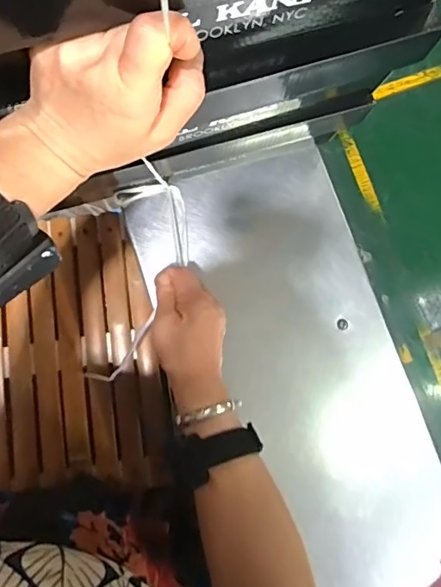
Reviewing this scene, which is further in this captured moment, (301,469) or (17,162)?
(301,469)

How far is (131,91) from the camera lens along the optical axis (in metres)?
0.224

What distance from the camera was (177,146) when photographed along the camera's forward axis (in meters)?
0.417

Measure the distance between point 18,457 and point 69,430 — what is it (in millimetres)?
71

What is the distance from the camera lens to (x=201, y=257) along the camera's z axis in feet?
1.819

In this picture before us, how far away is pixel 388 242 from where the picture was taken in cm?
59.5

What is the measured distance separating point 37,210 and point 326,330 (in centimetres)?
38.2

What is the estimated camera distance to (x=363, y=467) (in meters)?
0.563

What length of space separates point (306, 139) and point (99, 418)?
0.455 m

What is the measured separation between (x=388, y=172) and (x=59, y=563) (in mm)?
516

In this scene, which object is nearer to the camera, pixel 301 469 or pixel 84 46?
pixel 84 46

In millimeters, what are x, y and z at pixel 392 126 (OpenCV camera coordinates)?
(215, -210, 605)

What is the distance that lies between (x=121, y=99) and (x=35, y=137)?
6.0 cm

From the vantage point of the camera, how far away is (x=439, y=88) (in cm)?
60.2

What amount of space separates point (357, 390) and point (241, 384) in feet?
0.408

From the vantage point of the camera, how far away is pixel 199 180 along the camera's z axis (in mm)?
553

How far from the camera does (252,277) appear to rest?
0.576 m

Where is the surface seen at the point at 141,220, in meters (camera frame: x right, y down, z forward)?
(-0.089, -0.083, 0.550)

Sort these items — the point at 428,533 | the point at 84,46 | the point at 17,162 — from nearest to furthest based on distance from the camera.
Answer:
1. the point at 84,46
2. the point at 17,162
3. the point at 428,533

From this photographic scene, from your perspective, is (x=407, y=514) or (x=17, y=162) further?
(x=407, y=514)

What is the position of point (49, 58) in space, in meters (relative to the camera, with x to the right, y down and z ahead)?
(-0.085, -0.117, 0.228)

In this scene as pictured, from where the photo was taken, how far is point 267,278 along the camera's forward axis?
574 mm

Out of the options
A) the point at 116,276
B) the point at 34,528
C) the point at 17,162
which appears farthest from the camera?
the point at 116,276
